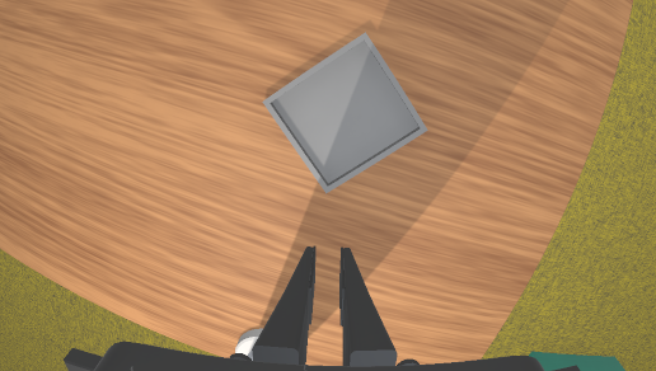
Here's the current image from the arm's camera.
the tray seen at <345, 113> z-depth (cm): 40.7
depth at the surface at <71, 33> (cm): 39.3
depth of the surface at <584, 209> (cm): 117.4
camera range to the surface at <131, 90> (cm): 41.4
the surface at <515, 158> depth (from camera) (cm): 41.6
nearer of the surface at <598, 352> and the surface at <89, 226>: surface at <89, 226>
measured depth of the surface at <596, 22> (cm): 35.4
